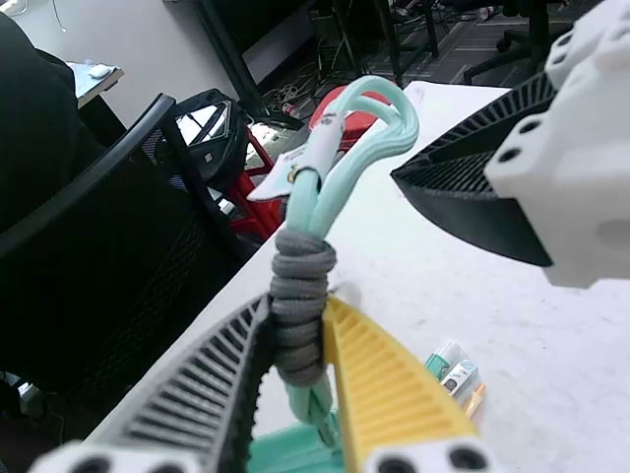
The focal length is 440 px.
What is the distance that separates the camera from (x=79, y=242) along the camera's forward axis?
2.064 ft

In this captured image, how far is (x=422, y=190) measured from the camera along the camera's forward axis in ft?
0.486

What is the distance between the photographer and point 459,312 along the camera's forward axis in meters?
0.463

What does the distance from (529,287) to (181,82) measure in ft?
7.143

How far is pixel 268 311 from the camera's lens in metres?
0.119

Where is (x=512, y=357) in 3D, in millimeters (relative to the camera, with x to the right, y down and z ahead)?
(182, 112, 413)

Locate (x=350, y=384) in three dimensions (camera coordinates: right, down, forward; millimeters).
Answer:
(8, 32, 96)

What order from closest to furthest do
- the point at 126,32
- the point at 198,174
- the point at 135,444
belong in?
the point at 135,444 < the point at 198,174 < the point at 126,32

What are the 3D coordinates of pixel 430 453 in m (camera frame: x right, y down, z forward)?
(0.019, 0.036, 0.074)

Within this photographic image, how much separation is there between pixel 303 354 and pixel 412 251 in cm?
43.9

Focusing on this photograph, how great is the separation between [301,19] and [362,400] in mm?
3075

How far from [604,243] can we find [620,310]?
0.372 m

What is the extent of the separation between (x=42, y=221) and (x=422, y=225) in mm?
485

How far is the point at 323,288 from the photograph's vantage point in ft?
0.408

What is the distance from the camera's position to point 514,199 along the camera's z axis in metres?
0.112

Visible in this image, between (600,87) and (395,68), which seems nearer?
(600,87)

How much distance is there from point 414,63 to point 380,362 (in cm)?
263.7

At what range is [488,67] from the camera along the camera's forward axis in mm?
2054

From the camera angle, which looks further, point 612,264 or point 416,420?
point 612,264

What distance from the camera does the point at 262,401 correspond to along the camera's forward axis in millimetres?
477

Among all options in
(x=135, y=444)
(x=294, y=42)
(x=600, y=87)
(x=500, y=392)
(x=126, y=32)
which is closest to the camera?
(x=135, y=444)

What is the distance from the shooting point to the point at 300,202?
124 mm

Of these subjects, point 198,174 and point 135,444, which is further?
point 198,174
